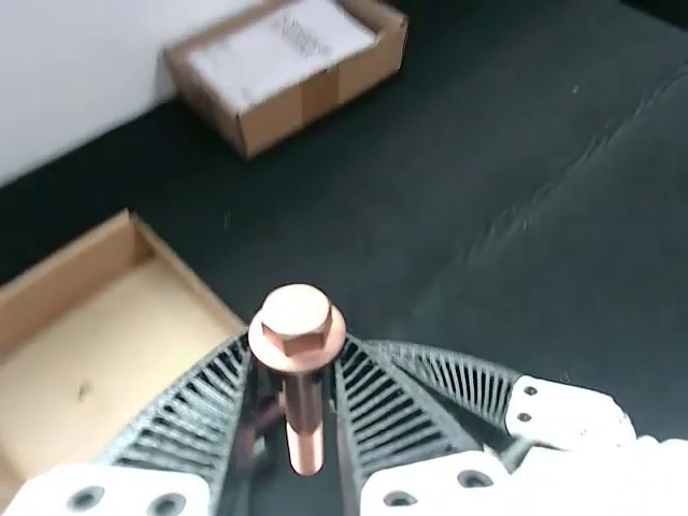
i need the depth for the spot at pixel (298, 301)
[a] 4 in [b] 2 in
[a]
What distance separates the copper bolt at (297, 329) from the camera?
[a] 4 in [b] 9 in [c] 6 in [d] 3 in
[a]
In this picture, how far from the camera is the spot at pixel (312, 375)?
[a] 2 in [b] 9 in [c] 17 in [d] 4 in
[d]
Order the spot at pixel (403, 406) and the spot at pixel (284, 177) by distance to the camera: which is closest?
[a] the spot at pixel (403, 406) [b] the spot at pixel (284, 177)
[a]
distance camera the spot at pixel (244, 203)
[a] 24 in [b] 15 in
[b]
